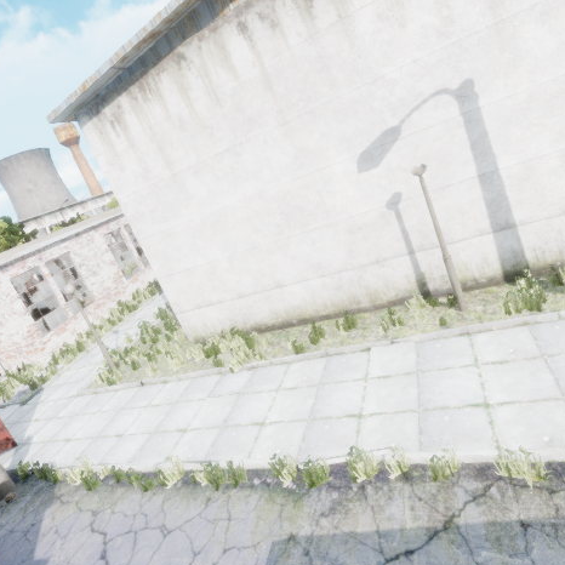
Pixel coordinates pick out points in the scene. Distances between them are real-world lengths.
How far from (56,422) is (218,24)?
12.0 m

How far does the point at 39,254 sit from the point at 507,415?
2039cm

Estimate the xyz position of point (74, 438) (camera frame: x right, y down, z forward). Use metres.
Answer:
(-5.59, 4.13, 10.42)

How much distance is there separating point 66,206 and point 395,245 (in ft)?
208

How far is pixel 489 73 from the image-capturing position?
7542mm

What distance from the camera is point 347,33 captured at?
785 cm

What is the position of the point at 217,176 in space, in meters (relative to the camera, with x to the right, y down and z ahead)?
(-1.75, -2.85, 10.06)

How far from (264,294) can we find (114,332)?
10.5 m

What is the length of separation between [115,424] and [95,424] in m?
0.86

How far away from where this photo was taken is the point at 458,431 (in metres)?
6.14

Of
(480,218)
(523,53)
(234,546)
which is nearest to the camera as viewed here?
(234,546)

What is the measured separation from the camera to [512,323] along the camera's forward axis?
25.5 feet

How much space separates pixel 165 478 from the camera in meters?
7.38

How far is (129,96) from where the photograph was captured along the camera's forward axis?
9.77 meters

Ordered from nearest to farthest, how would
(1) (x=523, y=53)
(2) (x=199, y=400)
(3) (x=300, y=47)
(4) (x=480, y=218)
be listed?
1. (1) (x=523, y=53)
2. (3) (x=300, y=47)
3. (4) (x=480, y=218)
4. (2) (x=199, y=400)

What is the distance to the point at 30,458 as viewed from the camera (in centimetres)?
1032

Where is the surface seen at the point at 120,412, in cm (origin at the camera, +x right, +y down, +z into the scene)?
(-448, 355, 1073)

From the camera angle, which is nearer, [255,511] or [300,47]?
[255,511]

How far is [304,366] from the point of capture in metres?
9.30

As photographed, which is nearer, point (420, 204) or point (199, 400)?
point (420, 204)

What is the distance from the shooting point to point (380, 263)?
32.4ft

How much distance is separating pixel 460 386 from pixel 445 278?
132 inches

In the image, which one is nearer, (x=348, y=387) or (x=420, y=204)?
(x=348, y=387)
